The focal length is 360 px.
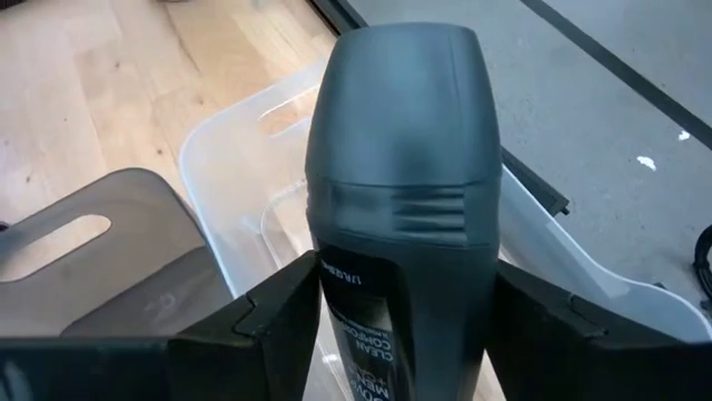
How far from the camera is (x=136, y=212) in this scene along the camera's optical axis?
0.580 ft

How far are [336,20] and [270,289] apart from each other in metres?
0.263

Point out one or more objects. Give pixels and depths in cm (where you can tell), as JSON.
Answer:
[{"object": "clear bin", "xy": [256, 145]}, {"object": "dark grey bottle", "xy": [402, 167], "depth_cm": 7.1}]

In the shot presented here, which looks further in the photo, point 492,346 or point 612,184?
point 612,184

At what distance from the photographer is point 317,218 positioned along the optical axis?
0.274 feet

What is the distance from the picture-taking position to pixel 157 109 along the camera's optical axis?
11.11 inches

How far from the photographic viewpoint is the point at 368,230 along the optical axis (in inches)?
2.95

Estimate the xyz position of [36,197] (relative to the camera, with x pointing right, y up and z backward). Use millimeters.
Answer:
(-232, 4, -257)

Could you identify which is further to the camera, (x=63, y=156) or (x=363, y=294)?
(x=63, y=156)

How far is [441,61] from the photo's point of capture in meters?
0.073

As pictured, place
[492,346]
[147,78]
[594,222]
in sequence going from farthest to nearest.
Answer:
[594,222] → [147,78] → [492,346]

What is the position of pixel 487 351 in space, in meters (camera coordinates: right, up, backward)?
(0.033, -0.038, -0.091)

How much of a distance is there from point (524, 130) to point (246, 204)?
1.123 m

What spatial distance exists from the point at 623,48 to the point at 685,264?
761 mm

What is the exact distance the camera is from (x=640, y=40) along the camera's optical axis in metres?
1.251

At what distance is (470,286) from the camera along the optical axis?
7.5 centimetres

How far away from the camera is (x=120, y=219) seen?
17.6cm

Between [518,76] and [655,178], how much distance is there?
0.521 meters
